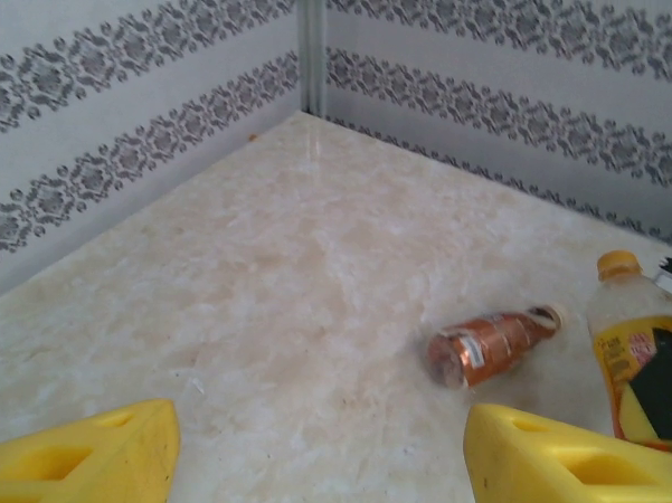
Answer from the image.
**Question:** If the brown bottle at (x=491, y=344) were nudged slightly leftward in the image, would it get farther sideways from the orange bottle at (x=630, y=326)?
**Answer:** yes

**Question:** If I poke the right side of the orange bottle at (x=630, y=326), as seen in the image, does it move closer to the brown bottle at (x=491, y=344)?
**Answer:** yes

